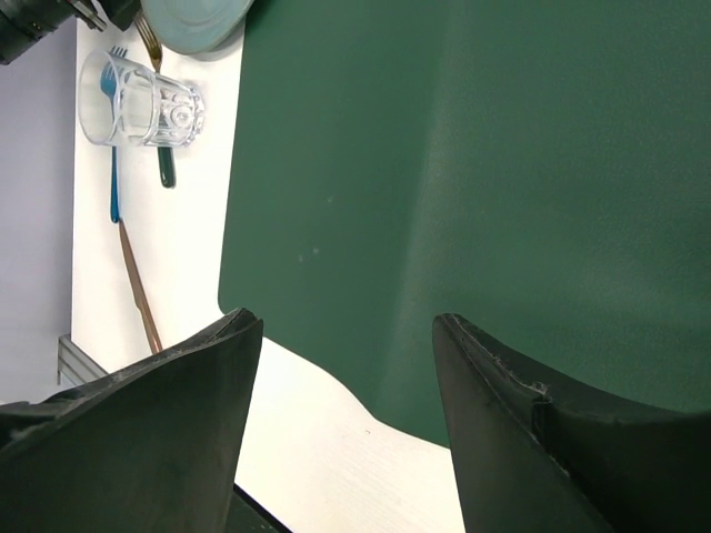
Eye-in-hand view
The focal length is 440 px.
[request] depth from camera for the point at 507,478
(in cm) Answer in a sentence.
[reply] Seen from the camera, the point at 507,478 lies at a depth of 8 cm.
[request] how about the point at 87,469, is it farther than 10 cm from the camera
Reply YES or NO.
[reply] NO
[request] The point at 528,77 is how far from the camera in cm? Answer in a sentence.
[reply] Along the camera's viewing axis, the point at 528,77 is 25 cm out.
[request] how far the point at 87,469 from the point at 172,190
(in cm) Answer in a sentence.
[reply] The real-world distance between the point at 87,469 and the point at 172,190 is approximately 47 cm.
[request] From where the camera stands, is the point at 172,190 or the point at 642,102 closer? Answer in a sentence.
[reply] Of the point at 172,190 and the point at 642,102, the one in front from the camera's view is the point at 642,102.
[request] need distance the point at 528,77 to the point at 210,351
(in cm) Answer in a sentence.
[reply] The Euclidean distance from the point at 528,77 to the point at 210,351 measures 24 cm.
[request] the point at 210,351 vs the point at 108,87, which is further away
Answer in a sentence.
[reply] Of the point at 210,351 and the point at 108,87, the camera is farther from the point at 108,87.
